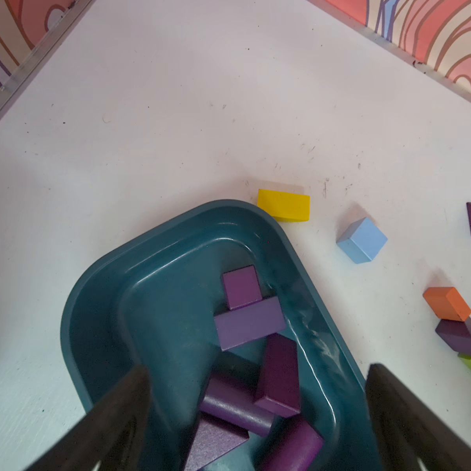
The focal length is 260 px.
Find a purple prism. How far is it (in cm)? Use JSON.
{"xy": [278, 389], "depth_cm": 20.3}
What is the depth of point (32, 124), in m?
0.247
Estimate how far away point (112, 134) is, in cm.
25.9
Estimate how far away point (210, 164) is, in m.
0.272
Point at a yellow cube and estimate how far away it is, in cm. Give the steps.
Location: (286, 207)
Edge pixels: (257, 203), (309, 210)
Apparent size = √((309 - 257)² + (210 - 203)²) = 52 px
Actual size ≈ 5.3 cm
Distance from the camera = focal length · actual size / apparent size = 260 · 5.3 / 52 = 26.5 cm
